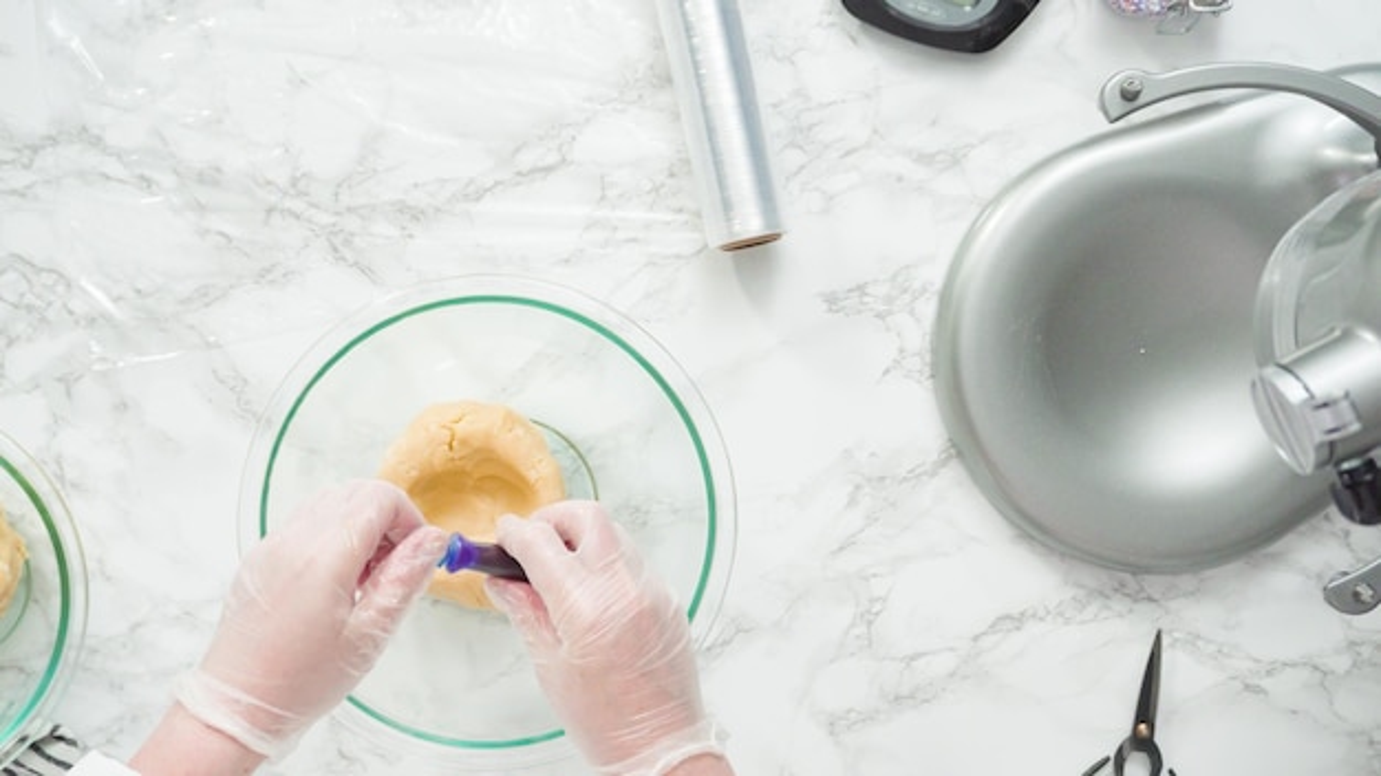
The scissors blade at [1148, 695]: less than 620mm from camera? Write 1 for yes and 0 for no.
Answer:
0
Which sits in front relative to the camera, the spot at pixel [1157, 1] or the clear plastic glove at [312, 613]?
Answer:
I'd say the clear plastic glove at [312, 613].
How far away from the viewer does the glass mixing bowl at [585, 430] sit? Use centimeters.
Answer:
105.0cm.
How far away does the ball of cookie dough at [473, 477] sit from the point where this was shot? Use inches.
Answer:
I'd estimate 40.2in.
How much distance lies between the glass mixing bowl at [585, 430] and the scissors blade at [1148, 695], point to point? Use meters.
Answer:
Approximately 0.359m.
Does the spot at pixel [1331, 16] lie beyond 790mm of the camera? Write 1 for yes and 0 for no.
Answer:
1
